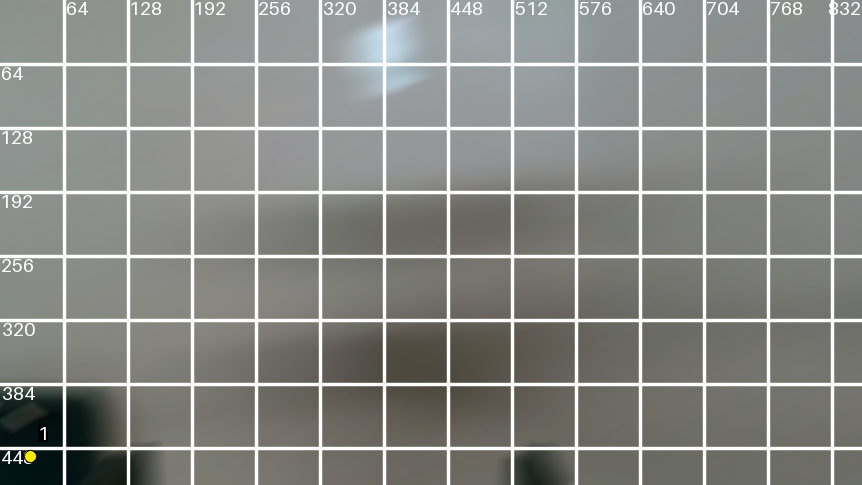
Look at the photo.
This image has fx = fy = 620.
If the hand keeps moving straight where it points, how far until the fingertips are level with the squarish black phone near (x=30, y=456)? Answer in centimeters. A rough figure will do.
16 centimetres
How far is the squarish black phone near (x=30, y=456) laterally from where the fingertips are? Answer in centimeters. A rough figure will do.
left: 18 centimetres
